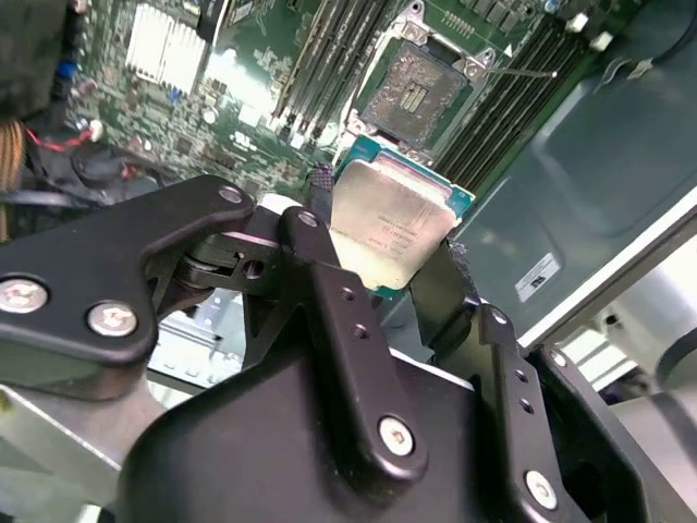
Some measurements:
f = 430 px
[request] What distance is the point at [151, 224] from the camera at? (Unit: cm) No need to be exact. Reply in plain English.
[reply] The distance from the camera to the point at [151, 224] is 8 centimeters.
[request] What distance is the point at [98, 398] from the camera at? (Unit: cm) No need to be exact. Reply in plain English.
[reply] The distance from the camera to the point at [98, 398] is 6 centimeters.
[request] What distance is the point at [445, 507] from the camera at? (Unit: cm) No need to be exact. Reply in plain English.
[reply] The distance from the camera to the point at [445, 507] is 6 centimeters.
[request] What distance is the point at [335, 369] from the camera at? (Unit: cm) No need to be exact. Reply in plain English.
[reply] The distance from the camera to the point at [335, 369] is 7 centimeters.
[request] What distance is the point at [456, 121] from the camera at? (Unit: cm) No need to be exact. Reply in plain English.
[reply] The distance from the camera to the point at [456, 121] is 30 centimeters.
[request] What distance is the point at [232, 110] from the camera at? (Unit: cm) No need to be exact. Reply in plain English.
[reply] The distance from the camera to the point at [232, 110] is 31 centimeters.
